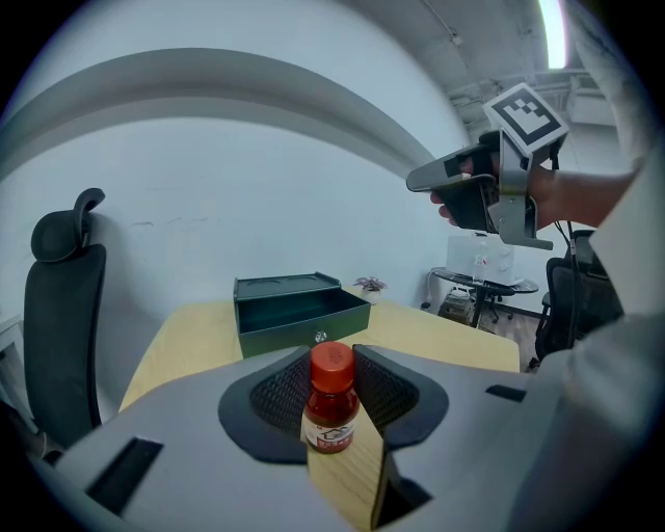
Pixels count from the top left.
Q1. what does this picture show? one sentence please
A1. it's a wide-angle view from a gripper holding a small red-capped bottle in front of a table with an open green drawer box, in an office-like room.

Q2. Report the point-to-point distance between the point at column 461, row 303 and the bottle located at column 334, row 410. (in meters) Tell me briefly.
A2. Somewhere around 1.937 m.

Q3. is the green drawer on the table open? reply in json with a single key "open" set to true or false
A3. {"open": true}

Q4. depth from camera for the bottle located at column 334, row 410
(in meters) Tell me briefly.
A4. Estimated at 0.090 m.

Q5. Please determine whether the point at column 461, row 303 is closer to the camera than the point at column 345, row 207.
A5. no

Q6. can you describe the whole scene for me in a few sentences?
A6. a gripper is holding a small bottle with a red-orange cap over a light wooden table, where a dark green box with an open drawer and a small potted plant are sitting. on the right, someone's hand holds another gripper-like device with a black and white marker on it. there's a black office chair on the left, and another desk and chair in the background by the white walls.

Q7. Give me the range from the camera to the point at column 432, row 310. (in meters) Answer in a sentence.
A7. That's 1.375 m.

